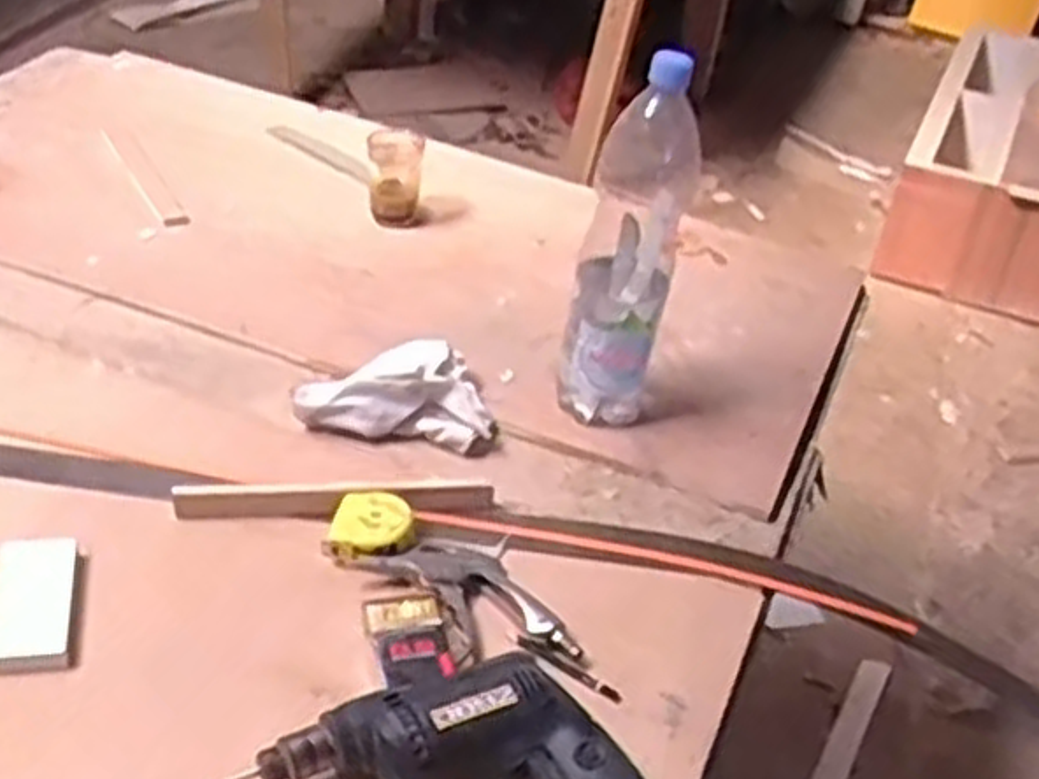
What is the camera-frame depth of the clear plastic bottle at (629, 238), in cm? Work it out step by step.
Opposite edges: (672, 48), (596, 425)
Real size parallel to the image plane: about 34.5 cm
Size in the image = sqrt((672 - 596)^2 + (425 - 48)^2) = 385 px
Focal length: about 1160 px
Distance = focal length * real size / size in the image = 1160 * 34.5 / 385 = 103.9 cm
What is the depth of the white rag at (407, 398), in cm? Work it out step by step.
Opposite edges: (292, 393), (498, 428)
Real size parallel to the image plane: about 19.7 cm
Size in the image = sqrt((498 - 292)^2 + (428 - 393)^2) = 209 px
Distance = focal length * real size / size in the image = 1160 * 19.7 / 209 = 109.3 cm
